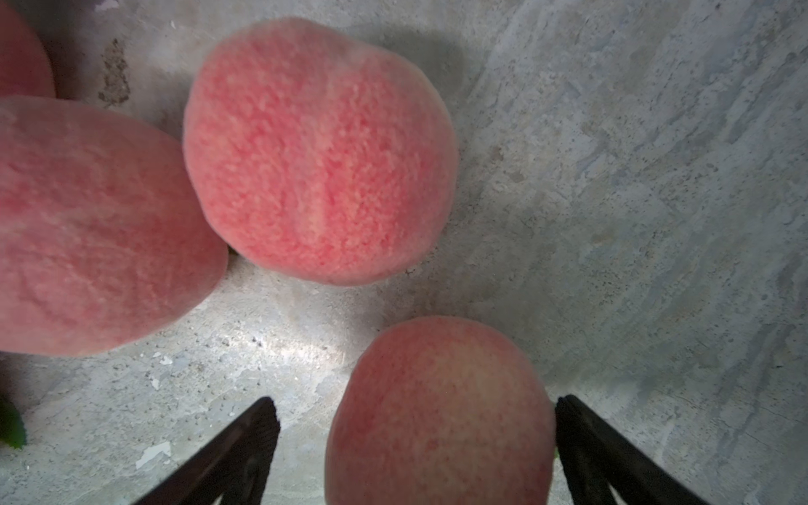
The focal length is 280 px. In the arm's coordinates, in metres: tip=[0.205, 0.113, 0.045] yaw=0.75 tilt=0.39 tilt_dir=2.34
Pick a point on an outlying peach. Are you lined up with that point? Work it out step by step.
Outlying peach: pixel (437, 420)
Spot straight below the gripper: (410, 411)
Error right in the image ~ 0.007 m
Error up in the image ~ 0.012 m (measured in the arm's xy plane; from this camera angle, the point appears below the landing spot)
Image right, in the arm's axes = (cos(yaw), sin(yaw)) = (cos(0.75), sin(0.75)) = (0.732, 0.682)
Image up, in the arm's axes = (-sin(yaw), cos(yaw)) = (-0.682, 0.732)
Move = error right * image right + error up * image up = 0.007 * (0.732, 0.682) + 0.012 * (-0.682, 0.732) = (-0.003, 0.014) m
Goal = tip + move = (0.205, 0.113) + (-0.003, 0.014) = (0.202, 0.127) m
Length of the move = sqrt((-0.003)**2 + 0.014**2) = 0.014 m
Lined up (within 0.02 m)? 0.014 < 0.02, so yes
